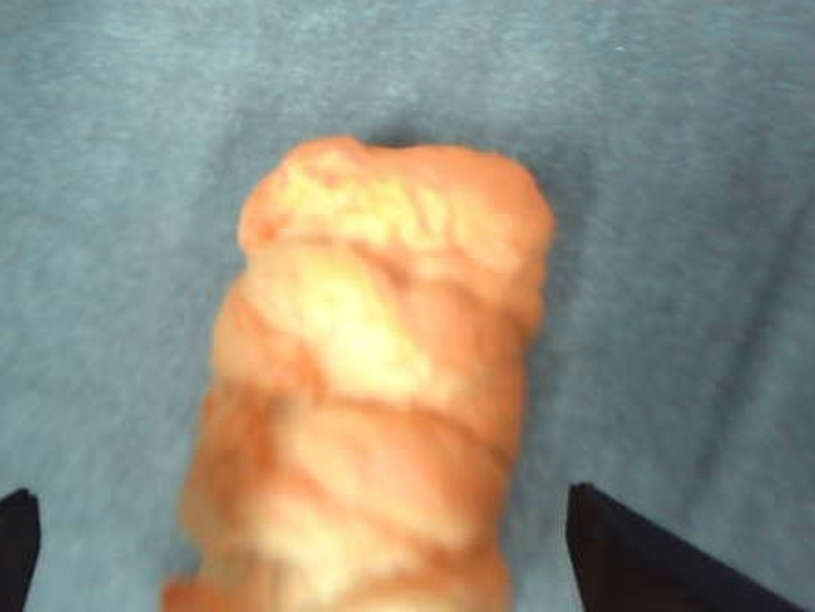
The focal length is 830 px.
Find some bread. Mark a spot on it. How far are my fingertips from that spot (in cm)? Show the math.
Where the fingertips would meet: pixel (308, 514), depth ≈ 12.3 cm
Bread: pixel (360, 445), depth ≈ 13.4 cm
Forward = object depth − fingertip depth = 13.4 − 12.3 = 1.1 cm
Right of the fingertips ≈ 0.8 cm
Down from the fingertips ≈ -0.9 cm
Total distance = √(forward² + right² + down²) = √(1.1² + 0.8² + (-0.9)²) = 1.6 cm
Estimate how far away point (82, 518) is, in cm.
17.4
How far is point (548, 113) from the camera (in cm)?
17.8
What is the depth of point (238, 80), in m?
0.187
